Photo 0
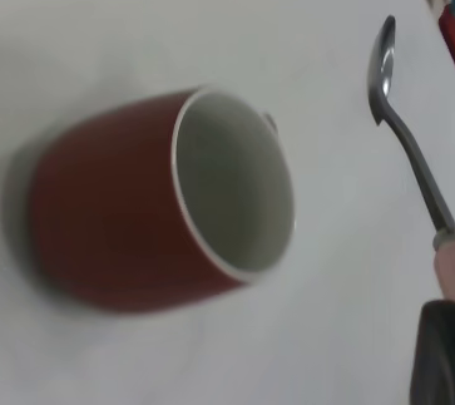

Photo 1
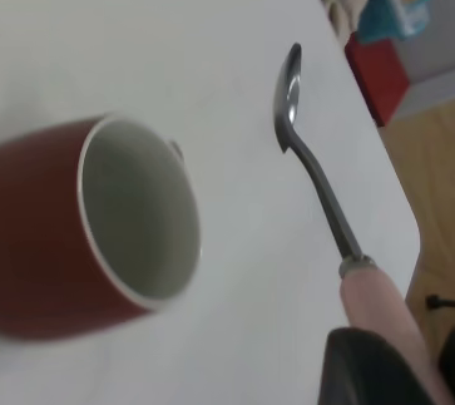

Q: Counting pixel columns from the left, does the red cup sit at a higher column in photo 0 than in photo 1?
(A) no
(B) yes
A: B
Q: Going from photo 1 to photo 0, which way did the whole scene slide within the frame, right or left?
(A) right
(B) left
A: A
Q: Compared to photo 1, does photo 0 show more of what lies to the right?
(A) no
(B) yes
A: A
